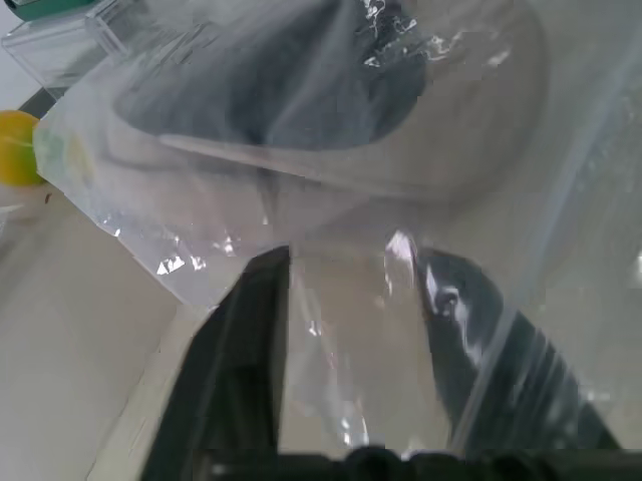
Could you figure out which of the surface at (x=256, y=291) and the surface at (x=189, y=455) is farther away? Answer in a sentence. Between the surface at (x=256, y=291) and the surface at (x=189, y=455), the more distant from the lens is the surface at (x=256, y=291).
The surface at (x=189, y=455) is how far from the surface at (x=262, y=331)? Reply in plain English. Straight-line distance, the surface at (x=262, y=331) to the surface at (x=189, y=455): 2.2 centimeters.
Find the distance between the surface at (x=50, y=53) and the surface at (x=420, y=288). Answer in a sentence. The direct distance between the surface at (x=50, y=53) and the surface at (x=420, y=288) works out to 39.2 centimeters.
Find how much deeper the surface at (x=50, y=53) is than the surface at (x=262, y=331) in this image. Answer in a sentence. From the viewpoint, the surface at (x=50, y=53) is farther than the surface at (x=262, y=331) by approximately 26.5 centimeters.
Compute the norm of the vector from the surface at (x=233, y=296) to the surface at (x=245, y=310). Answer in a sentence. The surface at (x=245, y=310) lies at a distance from the surface at (x=233, y=296) of about 0.5 centimeters.
